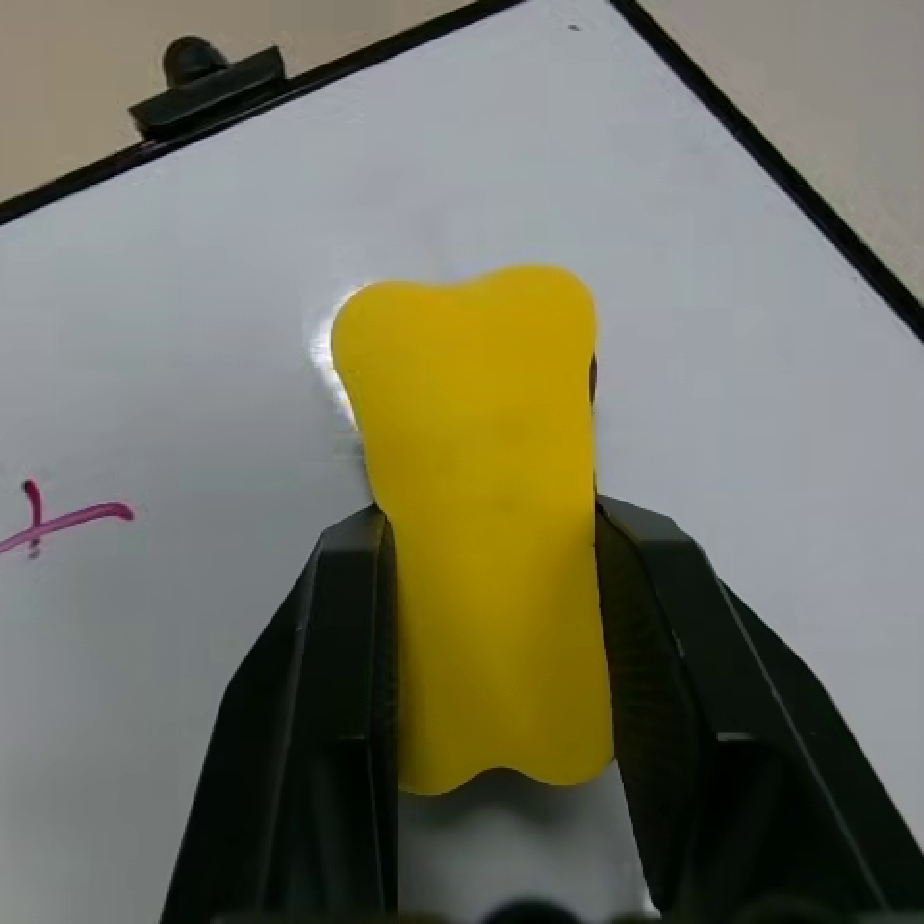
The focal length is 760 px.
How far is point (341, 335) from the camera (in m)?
0.10
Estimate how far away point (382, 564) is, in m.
0.08
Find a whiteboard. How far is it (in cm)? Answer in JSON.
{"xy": [120, 347], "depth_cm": 13.8}
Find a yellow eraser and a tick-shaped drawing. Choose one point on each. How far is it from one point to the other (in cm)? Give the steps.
Yellow eraser: at (466, 376), depth ≈ 9.9 cm
Tick-shaped drawing: at (43, 528), depth ≈ 12.7 cm
Gap in the image plane ≈ 7.3 cm
Depth gap = 12.7 − 9.9 = 2.8 cm
Distance = √(gap in the image plane² + depth gap²) = √(7.3² + 2.8²) = 7.8 cm
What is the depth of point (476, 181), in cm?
15.0
